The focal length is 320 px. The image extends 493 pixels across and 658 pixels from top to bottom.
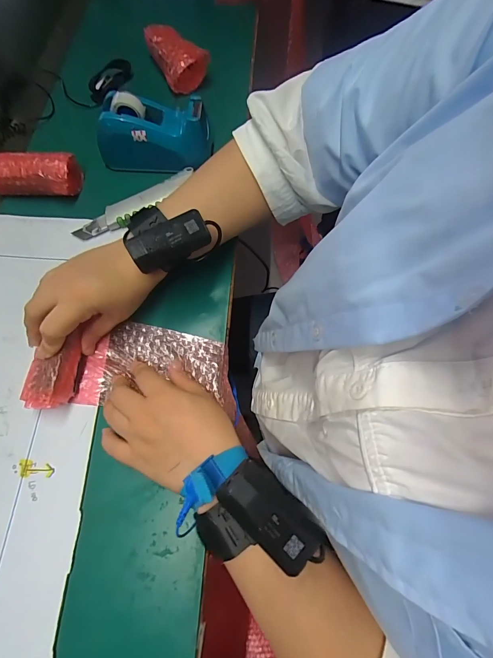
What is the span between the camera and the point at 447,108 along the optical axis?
0.573 feet

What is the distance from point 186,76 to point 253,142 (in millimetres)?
292

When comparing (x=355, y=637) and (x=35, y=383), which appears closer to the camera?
(x=355, y=637)

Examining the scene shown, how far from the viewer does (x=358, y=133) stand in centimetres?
23.4

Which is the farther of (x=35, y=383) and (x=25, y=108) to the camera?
(x=25, y=108)

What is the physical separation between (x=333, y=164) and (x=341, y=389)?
0.19 metres

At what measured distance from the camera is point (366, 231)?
0.617 feet

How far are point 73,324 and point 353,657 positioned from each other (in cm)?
31.3

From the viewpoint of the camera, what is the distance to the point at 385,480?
0.525ft

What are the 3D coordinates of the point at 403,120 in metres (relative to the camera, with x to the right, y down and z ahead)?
(0.104, -0.139, 0.207)

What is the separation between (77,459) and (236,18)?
2.405 ft

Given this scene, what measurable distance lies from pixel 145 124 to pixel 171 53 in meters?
0.16

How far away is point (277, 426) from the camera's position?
29.0cm

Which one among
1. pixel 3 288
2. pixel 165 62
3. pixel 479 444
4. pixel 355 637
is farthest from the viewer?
pixel 165 62

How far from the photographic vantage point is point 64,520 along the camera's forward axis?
0.930 feet

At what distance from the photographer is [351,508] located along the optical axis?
0.567ft

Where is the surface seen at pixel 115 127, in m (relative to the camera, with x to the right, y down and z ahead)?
(-0.156, -0.239, 0.362)

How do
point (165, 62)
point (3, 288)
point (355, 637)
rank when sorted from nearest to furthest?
point (355, 637)
point (3, 288)
point (165, 62)

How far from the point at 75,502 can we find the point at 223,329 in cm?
21.3

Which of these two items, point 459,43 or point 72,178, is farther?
point 72,178

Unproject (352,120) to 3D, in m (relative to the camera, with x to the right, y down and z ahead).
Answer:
(0.079, -0.158, 0.234)

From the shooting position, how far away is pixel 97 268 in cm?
27.5

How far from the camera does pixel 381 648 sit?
0.21 m
